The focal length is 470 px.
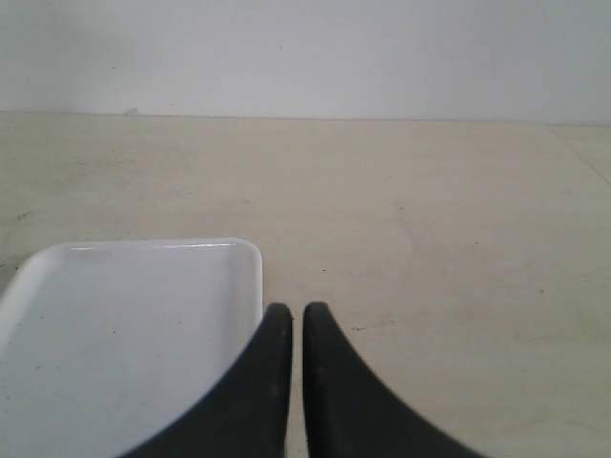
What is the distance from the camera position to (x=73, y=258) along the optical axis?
0.410 meters

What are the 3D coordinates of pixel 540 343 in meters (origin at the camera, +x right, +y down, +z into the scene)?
(0.174, 0.098, 0.347)

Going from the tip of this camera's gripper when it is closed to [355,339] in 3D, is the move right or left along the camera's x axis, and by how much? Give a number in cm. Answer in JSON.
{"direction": "right", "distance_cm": 3.9}

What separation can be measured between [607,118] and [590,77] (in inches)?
3.11

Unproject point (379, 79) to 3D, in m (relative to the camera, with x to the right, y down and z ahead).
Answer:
(0.104, -0.177, 0.647)

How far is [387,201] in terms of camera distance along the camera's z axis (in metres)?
0.502

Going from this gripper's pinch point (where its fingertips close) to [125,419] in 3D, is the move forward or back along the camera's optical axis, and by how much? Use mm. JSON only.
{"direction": "forward", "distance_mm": 168}

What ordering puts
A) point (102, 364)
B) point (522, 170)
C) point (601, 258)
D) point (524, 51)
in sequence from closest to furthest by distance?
point (102, 364) → point (601, 258) → point (522, 170) → point (524, 51)

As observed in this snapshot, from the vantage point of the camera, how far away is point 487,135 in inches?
25.54

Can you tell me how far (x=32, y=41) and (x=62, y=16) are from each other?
0.056 meters

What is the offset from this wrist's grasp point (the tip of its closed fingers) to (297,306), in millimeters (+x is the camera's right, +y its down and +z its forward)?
(-4, 45, 250)

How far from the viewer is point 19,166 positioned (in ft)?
1.786

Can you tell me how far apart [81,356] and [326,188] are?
29.2 cm

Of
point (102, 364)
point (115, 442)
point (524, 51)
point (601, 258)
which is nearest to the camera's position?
point (115, 442)

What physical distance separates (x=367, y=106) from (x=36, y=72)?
17.76 inches

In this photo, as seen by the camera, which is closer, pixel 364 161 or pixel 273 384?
pixel 273 384

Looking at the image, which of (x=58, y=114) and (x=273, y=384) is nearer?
(x=273, y=384)

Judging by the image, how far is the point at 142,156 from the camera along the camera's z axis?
22.61 inches

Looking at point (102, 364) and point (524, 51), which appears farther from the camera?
point (524, 51)

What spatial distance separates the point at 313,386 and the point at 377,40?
59.2cm

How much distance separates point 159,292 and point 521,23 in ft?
1.782

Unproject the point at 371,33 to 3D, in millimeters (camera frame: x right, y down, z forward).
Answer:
(88, -225, 609)

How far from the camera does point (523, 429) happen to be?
291 millimetres

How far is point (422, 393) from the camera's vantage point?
1.015 ft

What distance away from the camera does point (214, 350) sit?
0.333 m

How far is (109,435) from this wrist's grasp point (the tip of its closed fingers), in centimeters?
22.1

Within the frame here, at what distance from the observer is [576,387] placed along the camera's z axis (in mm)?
316
